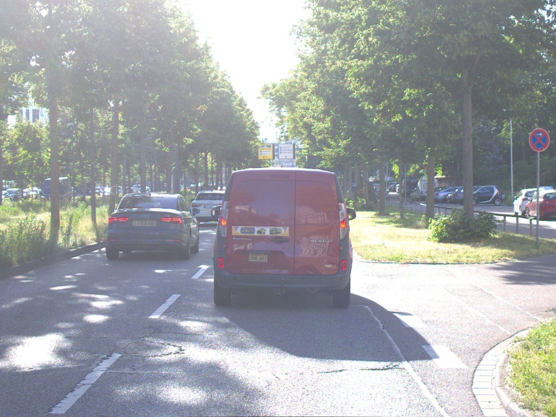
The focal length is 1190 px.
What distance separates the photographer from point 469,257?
24.0 metres

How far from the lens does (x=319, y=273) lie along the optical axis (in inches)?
557

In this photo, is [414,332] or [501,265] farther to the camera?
[501,265]

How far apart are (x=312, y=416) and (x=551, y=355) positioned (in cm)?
314

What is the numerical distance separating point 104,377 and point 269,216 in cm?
501

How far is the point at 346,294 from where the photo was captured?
1476 cm

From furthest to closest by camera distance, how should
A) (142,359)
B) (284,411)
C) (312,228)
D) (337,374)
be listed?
1. (312,228)
2. (142,359)
3. (337,374)
4. (284,411)

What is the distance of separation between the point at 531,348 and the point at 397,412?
320 cm

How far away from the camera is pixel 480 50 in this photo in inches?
1135

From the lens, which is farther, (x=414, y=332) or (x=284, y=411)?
(x=414, y=332)

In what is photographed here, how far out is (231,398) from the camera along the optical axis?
8688 mm

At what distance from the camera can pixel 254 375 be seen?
9.73m

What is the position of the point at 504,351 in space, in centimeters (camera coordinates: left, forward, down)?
(-216, 1136, 135)

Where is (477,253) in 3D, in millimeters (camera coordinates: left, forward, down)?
(-4227, 25216, 949)

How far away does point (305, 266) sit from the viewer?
14.1 meters

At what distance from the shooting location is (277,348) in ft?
37.0

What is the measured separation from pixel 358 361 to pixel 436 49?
77.1 ft

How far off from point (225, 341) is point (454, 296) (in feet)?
19.9

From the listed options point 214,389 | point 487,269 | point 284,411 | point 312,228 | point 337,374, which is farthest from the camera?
point 487,269

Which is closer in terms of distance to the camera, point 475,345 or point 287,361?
point 287,361

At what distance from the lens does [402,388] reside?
9280mm

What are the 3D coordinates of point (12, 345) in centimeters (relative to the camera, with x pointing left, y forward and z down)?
(252, 1133, 129)

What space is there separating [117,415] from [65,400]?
0.63 m
